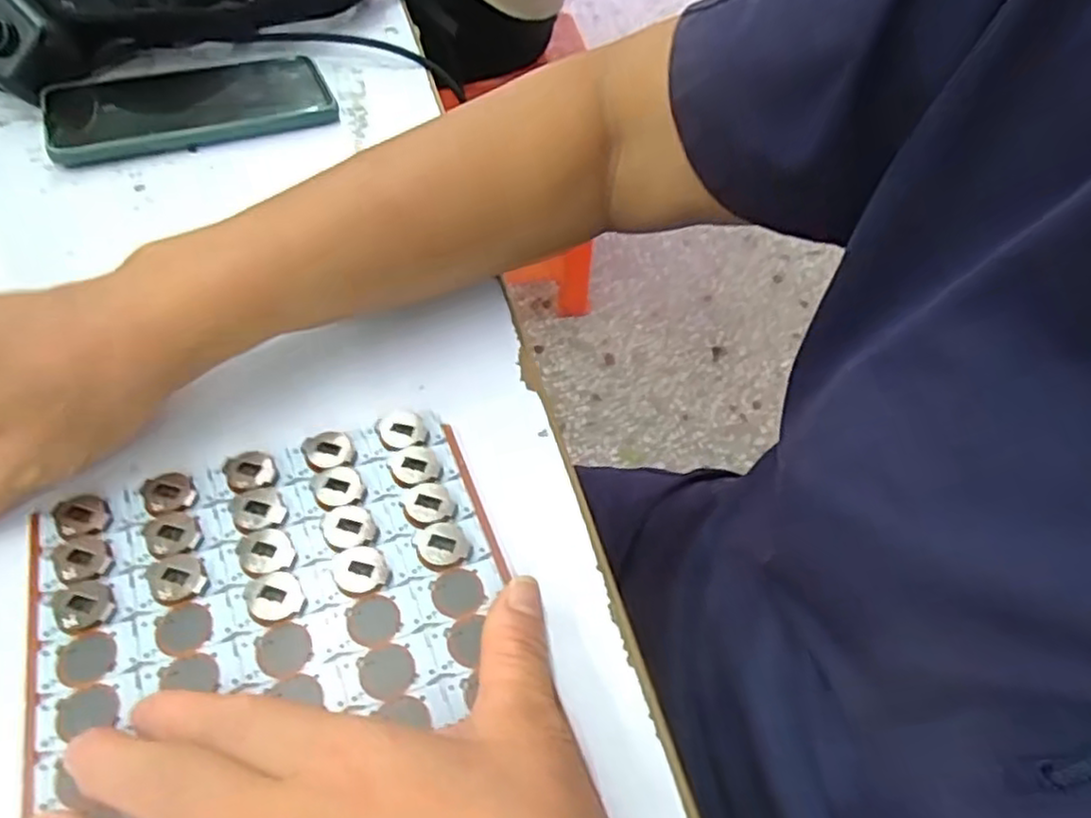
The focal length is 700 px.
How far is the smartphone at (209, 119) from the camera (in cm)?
42.1
